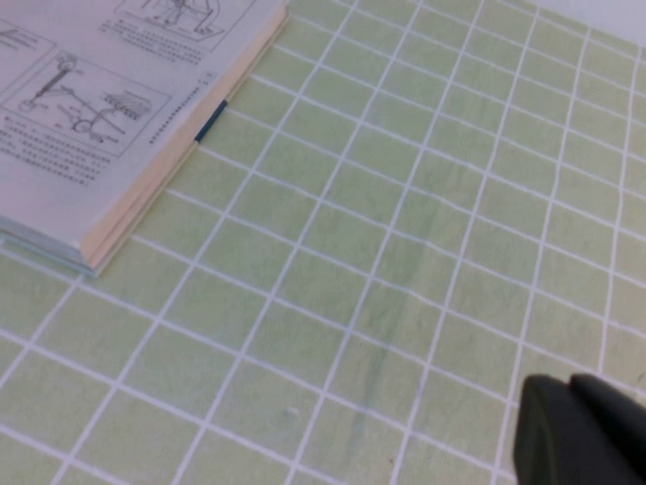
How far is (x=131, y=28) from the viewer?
41.4cm

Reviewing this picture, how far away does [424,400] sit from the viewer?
12.75 inches

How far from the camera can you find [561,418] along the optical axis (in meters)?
0.097

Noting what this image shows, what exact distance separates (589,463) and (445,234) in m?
0.308

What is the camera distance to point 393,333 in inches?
13.46

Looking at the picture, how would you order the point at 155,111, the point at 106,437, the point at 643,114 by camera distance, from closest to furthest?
the point at 106,437, the point at 155,111, the point at 643,114

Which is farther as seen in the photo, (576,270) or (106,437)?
(576,270)

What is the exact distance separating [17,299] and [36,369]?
40mm

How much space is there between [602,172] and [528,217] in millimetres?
83

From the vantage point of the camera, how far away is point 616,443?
92 millimetres

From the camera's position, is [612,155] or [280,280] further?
[612,155]

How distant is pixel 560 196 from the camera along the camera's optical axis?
425 millimetres

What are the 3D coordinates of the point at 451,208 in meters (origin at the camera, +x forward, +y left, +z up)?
(0.401, -0.085, 0.031)

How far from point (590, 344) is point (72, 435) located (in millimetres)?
285

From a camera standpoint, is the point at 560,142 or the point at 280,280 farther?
the point at 560,142

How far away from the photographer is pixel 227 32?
1.406 feet

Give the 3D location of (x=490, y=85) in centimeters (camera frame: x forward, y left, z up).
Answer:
(47.6, -13.1, 13.2)

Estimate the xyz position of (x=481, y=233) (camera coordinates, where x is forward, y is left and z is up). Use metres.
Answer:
(0.394, -0.103, 0.014)

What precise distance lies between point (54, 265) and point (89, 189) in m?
0.045

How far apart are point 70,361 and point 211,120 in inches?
7.00

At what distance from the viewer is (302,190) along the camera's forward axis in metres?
0.386

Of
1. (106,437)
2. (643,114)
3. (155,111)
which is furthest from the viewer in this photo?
(643,114)

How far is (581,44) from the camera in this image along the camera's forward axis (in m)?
0.526
